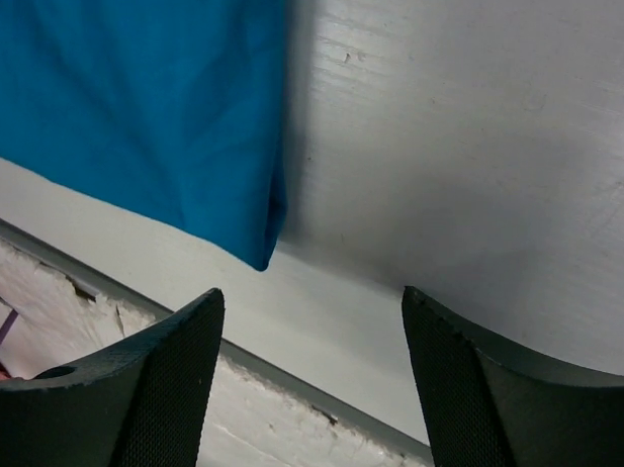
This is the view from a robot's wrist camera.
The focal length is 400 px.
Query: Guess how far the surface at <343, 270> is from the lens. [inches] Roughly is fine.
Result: 6 in
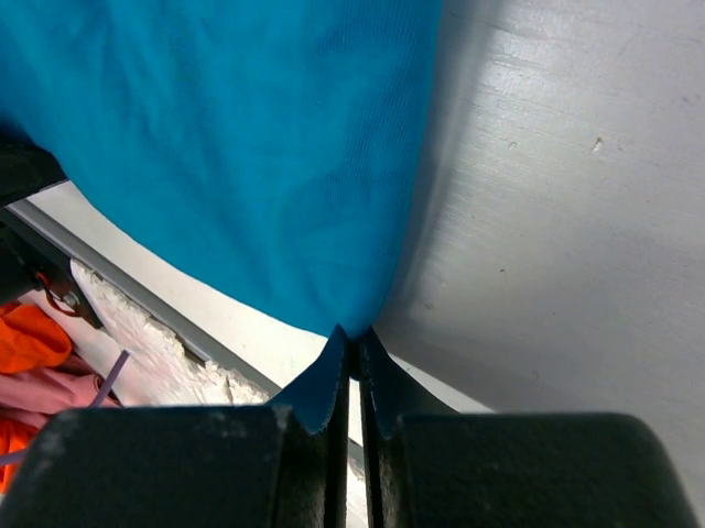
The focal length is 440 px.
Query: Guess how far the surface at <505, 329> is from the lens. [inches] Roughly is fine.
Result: 4 in
